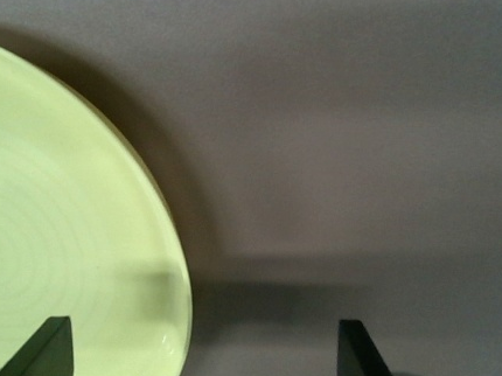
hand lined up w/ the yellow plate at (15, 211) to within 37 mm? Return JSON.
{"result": false}
